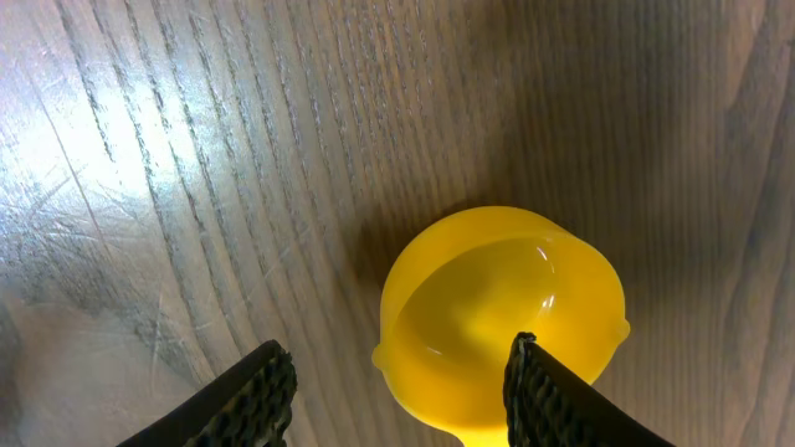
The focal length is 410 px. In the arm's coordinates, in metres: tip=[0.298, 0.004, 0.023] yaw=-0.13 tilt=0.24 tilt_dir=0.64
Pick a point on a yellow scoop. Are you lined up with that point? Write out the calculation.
Yellow scoop: at (495, 277)
Going straight down, the gripper lands at: (378, 301)
Offset right in the image ≈ 0.036 m
Offset up in the image ≈ 0.009 m
Image right, in the arm's axes = (cos(yaw), sin(yaw)) = (cos(-0.13), sin(-0.13)) = (0.992, -0.130)
Image up, in the arm's axes = (-sin(yaw), cos(yaw)) = (0.130, 0.992)
Move = offset right × image right + offset up × image up = 0.036 × (0.992, -0.130) + 0.009 × (0.130, 0.992) = (0.037, 0.004) m
New position = tip + move = (0.298, 0.004) + (0.037, 0.004) = (0.335, 0.008) m
Length of the move = √(0.037² + 0.004²) = 0.037 m
Lined up (within 0.02 m)? 0.037 ≥ 0.02, so no
